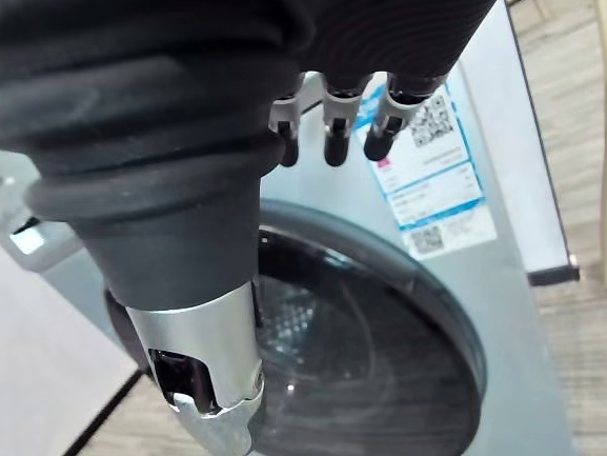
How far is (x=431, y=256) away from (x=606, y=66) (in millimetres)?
522

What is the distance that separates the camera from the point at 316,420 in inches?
14.00

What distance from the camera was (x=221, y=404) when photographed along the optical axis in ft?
0.233

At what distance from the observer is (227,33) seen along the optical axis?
0.044 meters

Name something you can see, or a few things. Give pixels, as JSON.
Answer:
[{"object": "door", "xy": [362, 369]}, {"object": "printed sticker", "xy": [427, 172]}]

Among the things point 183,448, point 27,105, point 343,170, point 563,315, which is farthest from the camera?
point 183,448

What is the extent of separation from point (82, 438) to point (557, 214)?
5.924 feet

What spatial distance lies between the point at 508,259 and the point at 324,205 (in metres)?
0.127

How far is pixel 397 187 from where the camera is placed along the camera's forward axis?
210 millimetres

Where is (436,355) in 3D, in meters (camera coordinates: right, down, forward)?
(0.098, 0.094, 0.233)

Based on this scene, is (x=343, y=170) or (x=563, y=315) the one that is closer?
(x=343, y=170)

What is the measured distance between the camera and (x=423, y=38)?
0.073m

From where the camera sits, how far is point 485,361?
25.2 cm

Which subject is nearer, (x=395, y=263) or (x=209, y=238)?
(x=209, y=238)

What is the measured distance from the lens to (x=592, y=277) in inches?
28.92

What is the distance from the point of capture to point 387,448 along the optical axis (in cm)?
33.3

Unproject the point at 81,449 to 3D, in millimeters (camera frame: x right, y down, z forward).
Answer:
(-923, 919, 1277)

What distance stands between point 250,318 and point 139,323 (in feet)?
0.072
